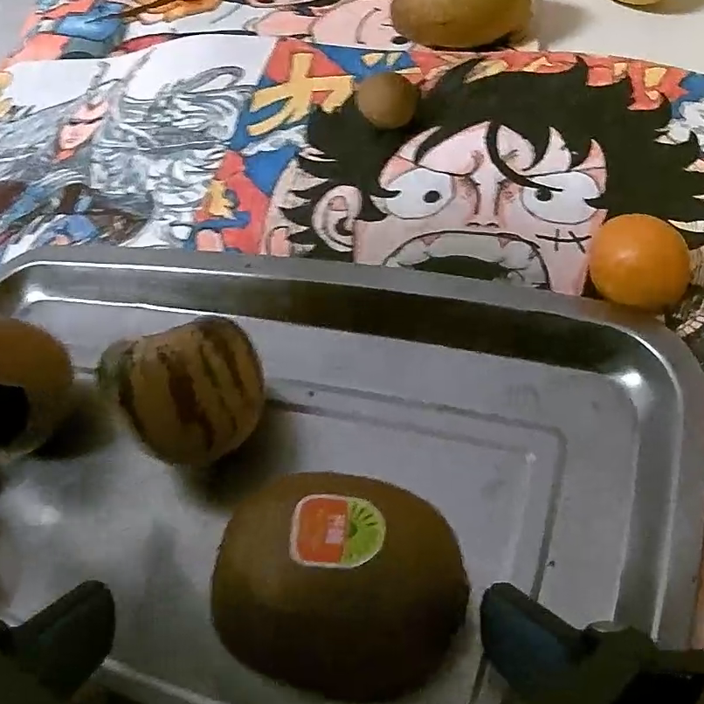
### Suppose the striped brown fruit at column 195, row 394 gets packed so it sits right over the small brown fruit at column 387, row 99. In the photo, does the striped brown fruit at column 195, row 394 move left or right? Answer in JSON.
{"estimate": "right"}

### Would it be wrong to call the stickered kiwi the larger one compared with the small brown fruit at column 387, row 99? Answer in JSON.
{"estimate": "no"}

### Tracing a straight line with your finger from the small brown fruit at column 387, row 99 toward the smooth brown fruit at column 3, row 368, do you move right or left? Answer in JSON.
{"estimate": "left"}

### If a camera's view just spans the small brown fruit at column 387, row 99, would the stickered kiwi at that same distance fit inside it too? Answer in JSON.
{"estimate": "no"}

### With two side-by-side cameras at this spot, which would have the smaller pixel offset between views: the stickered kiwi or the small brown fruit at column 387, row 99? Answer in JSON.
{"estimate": "the small brown fruit"}

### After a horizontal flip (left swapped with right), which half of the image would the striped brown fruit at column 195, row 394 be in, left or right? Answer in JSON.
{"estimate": "right"}

